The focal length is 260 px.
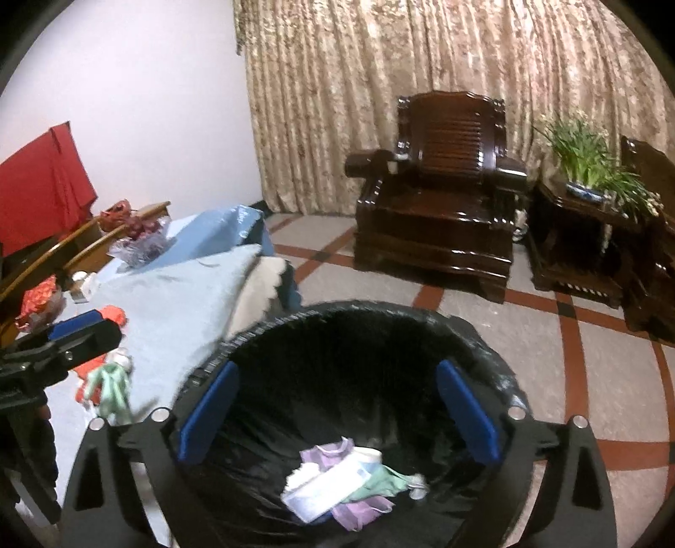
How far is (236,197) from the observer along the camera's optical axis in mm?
2278

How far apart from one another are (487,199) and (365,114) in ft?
3.739

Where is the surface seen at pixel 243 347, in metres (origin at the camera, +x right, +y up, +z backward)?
(-0.110, -0.070, -0.283)

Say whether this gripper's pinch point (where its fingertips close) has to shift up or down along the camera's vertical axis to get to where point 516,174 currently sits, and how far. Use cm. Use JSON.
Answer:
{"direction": "up", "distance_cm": 46.2}

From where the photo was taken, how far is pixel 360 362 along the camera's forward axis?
327 millimetres

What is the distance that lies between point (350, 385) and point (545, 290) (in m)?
1.281

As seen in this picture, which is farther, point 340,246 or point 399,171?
point 340,246

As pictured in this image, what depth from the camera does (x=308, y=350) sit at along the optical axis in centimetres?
32.3

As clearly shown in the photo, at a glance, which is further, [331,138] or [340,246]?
[331,138]

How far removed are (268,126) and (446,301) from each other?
88.49 inches

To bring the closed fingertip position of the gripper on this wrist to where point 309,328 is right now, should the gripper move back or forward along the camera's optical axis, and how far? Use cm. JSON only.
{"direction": "forward", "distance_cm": 18.6}

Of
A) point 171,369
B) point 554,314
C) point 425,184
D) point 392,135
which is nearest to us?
point 171,369

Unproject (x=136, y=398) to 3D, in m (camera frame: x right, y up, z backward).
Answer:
(-0.269, -0.149, -0.246)

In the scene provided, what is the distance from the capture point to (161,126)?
138.9cm

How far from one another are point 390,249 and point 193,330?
1.032m

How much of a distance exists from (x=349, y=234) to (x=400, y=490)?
1713mm

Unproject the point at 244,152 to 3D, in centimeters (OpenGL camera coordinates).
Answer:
(-92.5, 135.0, -221.3)

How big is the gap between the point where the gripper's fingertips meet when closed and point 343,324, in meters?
0.185

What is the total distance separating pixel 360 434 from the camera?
37.7 centimetres

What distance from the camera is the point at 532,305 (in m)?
0.972

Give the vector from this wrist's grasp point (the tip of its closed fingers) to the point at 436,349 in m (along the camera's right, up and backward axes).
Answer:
(0.106, -0.030, -0.133)

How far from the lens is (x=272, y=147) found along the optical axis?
2221mm

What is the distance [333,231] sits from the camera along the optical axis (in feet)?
6.378

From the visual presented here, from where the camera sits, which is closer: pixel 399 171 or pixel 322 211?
pixel 399 171

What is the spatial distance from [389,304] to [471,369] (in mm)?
125

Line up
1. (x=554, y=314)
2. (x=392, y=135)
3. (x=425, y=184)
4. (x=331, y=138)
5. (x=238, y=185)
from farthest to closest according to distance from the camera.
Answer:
(x=238, y=185), (x=331, y=138), (x=392, y=135), (x=425, y=184), (x=554, y=314)

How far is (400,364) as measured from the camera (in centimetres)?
30.2
